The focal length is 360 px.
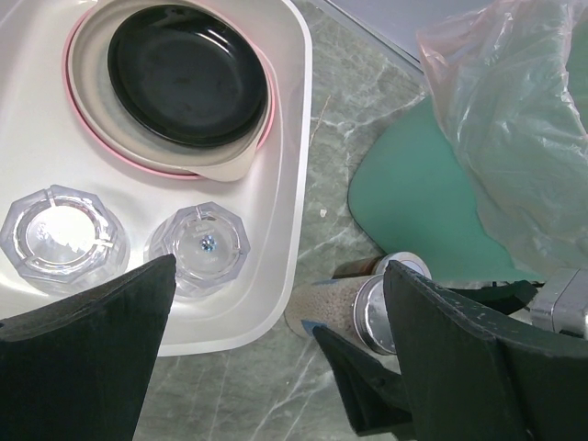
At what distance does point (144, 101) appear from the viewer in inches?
12.83

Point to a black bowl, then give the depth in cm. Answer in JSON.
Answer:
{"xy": [188, 73], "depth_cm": 35.5}

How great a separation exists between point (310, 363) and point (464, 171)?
0.245 m

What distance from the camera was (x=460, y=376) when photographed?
0.079 m

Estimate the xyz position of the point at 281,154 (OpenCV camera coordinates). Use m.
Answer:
(-0.011, -0.069, 0.368)

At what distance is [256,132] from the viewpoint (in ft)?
1.219

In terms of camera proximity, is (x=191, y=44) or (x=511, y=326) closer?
(x=511, y=326)

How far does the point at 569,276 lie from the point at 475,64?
168 millimetres

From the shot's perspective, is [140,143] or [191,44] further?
[191,44]

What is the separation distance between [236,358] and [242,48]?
319 mm

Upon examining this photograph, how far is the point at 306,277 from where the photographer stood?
1.314 ft

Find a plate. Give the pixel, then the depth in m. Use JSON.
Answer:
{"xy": [230, 165], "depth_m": 0.347}

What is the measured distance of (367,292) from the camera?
257mm

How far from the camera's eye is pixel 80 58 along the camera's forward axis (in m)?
0.312

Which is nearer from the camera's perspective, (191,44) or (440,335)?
(440,335)

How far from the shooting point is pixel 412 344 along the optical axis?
0.363 feet

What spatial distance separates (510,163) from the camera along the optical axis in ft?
0.788

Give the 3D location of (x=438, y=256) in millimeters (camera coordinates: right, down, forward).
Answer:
(153, 36, 376)

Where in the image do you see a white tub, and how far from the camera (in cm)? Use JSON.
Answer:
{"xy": [287, 165], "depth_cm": 35.3}

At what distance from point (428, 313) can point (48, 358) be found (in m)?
0.091
